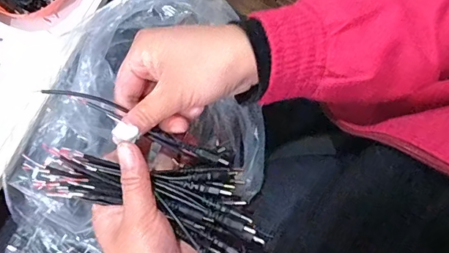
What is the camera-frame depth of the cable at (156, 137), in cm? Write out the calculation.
Edges: (56, 89), (228, 166)
Actual size across the view ≈ 14.5 cm
Size in the image = √((228 − 56)² + (166 − 89)²) = 188 px
Focal length ≈ 430 px
Distance from the camera = focal length × actual size ÷ size in the image = 430 × 14.5 ÷ 188 = 33.2 cm
